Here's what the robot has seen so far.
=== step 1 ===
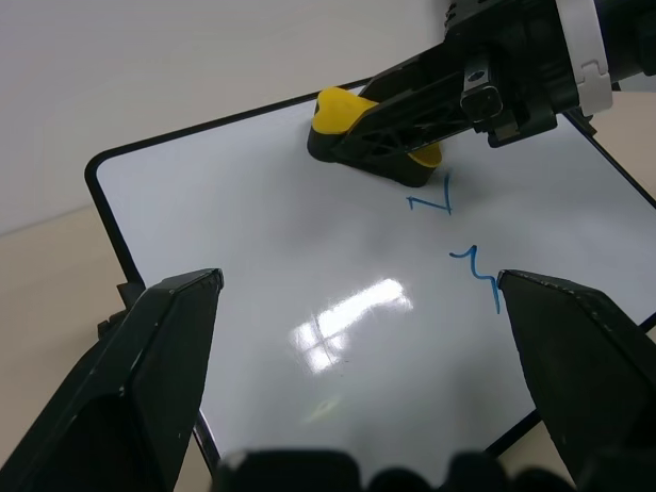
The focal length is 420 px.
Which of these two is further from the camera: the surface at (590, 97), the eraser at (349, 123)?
The eraser at (349, 123).

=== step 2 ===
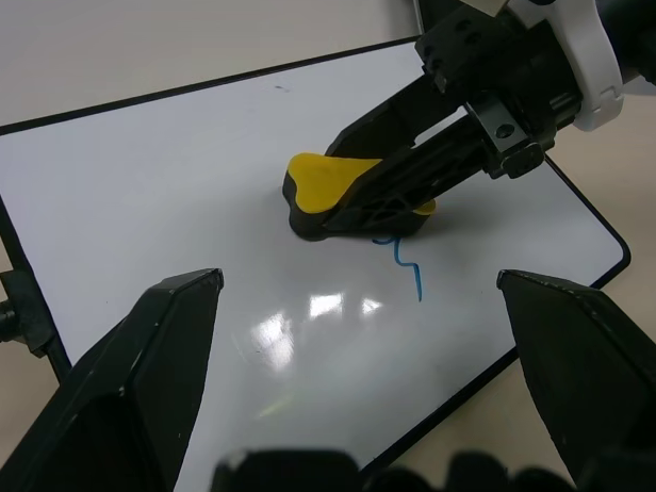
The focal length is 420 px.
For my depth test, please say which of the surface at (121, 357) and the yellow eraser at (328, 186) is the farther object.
The yellow eraser at (328, 186).

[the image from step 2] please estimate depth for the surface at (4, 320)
Around 0.139 metres.

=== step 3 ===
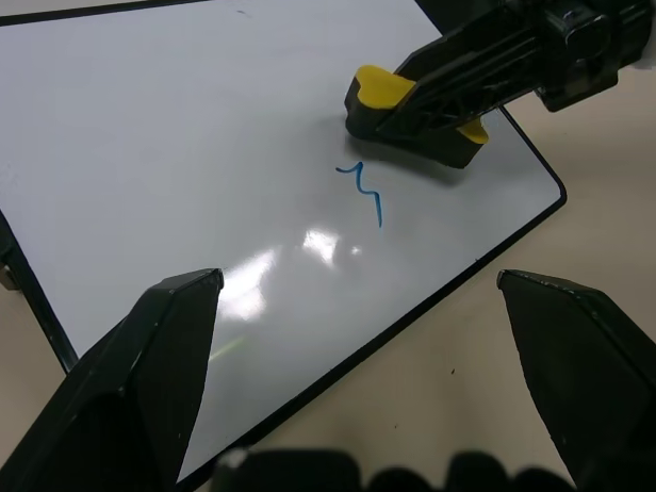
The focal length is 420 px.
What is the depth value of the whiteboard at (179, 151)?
Around 0.181 metres.

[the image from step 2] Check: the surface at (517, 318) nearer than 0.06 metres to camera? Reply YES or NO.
NO.

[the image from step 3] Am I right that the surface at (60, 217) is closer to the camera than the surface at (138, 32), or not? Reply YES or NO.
YES.

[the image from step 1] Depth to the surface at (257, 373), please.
Around 0.166 metres.

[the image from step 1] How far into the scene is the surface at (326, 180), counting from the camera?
Around 0.221 metres.

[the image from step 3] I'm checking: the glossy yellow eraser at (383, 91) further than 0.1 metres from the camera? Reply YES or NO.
YES.

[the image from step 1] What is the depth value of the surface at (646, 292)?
Around 0.216 metres.

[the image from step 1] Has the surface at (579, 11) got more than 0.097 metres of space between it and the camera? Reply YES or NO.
YES.

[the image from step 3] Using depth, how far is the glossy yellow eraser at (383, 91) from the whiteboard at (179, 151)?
Around 0.095 metres.

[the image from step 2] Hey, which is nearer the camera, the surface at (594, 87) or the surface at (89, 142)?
The surface at (594, 87).

